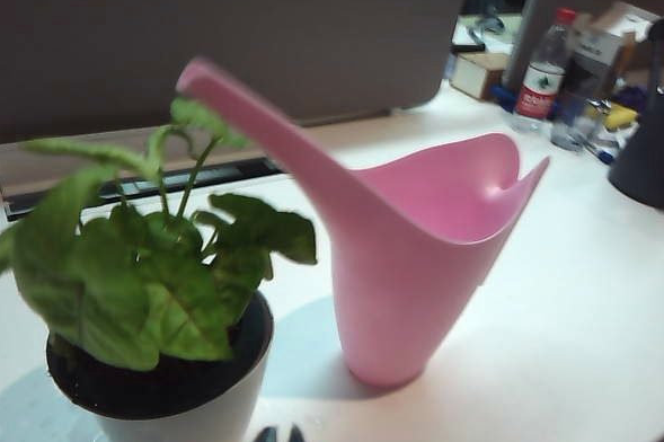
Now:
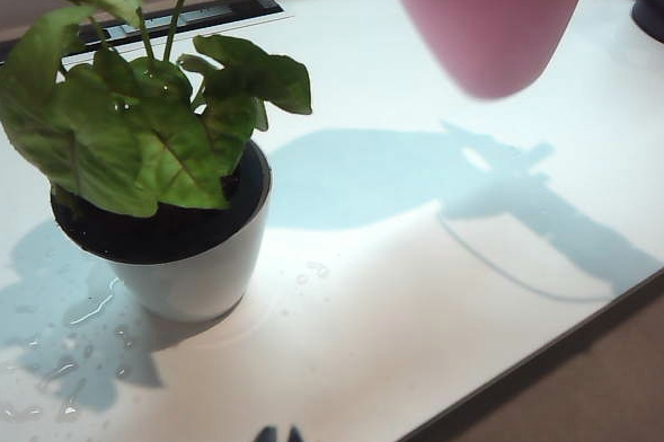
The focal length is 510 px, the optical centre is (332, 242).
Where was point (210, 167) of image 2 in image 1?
[217, 317]
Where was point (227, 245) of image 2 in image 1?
[223, 398]
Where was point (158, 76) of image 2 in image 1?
[171, 229]
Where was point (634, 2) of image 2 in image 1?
[608, 168]
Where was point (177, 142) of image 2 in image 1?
[185, 292]
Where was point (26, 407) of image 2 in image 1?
out of view
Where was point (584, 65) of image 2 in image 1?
[570, 223]
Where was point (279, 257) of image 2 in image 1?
[275, 411]
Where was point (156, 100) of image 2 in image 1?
[167, 252]
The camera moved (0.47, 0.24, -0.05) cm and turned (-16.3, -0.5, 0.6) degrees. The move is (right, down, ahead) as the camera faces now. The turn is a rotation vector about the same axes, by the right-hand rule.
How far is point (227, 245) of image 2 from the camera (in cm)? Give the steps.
Match in image 1: (223, 398)
Lens distortion: small
Corrected for the turn = (223, 398) rotated by (16.3, 0.5, -0.6) degrees = (233, 249)
Disparity in x = 233 - 227 = 6 px, too small to triangulate
Estimated depth ≈ 32.2 cm
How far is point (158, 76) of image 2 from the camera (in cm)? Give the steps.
Match in image 1: (171, 229)
Lens distortion: small
Corrected for the turn = (171, 229) rotated by (16.3, 0.5, -0.6) degrees = (167, 81)
Disparity in x = 167 - 158 = 9 px, too small to triangulate
Estimated depth ≈ 25.7 cm
